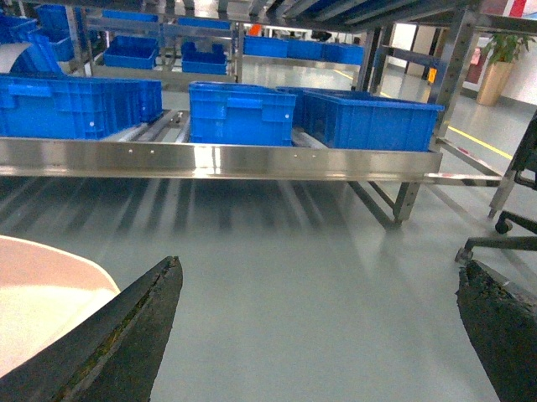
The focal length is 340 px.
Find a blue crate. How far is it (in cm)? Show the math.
Position in the image: (230, 113)
Endpoints: (191, 111), (292, 117)
Size in the image = sqrt((292 - 191)^2 + (117 - 111)^2) = 101 px
True size ≈ 30.5 cm
Distance = focal length * true size / size in the image = 340 * 30.5 / 101 = 102.7 cm
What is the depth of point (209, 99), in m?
0.984
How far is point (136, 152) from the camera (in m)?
0.926
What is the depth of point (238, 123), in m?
1.030
